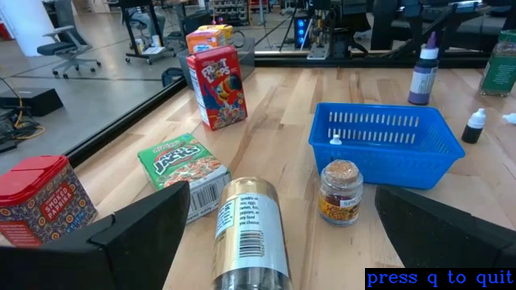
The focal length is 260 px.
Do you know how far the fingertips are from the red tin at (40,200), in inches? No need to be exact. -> about 11 inches
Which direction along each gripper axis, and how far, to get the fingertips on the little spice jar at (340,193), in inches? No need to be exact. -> right by 3 inches / down by 3 inches / forward by 6 inches
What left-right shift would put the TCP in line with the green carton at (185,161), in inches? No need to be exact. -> left by 4 inches
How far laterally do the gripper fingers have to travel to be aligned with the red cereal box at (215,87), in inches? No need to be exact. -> left by 4 inches
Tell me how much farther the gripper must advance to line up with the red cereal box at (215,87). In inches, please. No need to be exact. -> about 15 inches
